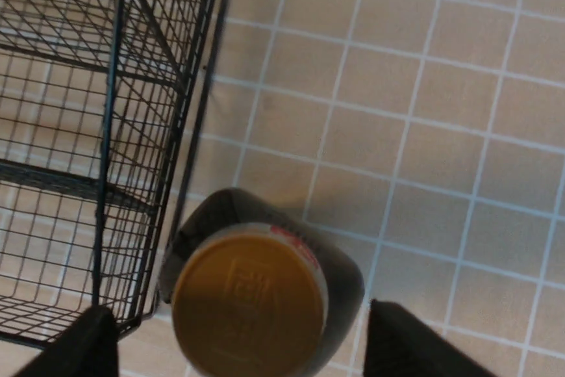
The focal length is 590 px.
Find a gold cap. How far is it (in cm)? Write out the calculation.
Location: (249, 311)
Opposite edges: (174, 297), (323, 324)
Size in the image = √((323 − 174)² + (324 − 297)²) = 151 px
Physical size ≈ 3.2 cm
Distance = focal length × physical size ÷ size in the image = 590 × 3.2 ÷ 151 = 12.5 cm
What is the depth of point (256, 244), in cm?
12.6
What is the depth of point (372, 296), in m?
0.36
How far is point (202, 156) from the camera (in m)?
0.38
